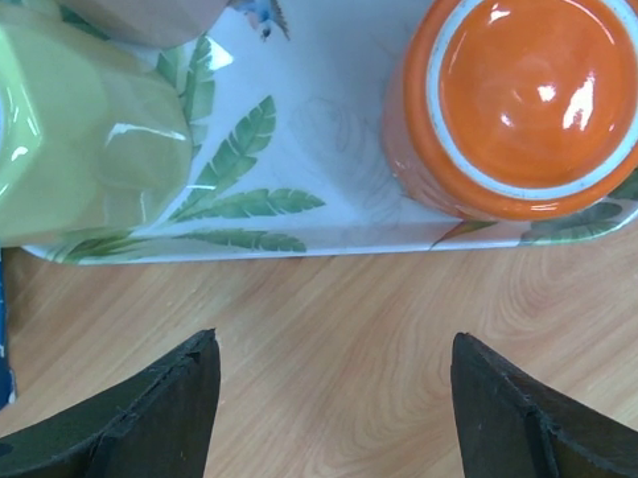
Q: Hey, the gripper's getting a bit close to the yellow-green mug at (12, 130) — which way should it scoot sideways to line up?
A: left
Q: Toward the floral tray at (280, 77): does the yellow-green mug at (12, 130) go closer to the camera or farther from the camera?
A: farther
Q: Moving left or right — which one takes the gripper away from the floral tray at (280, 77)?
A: right
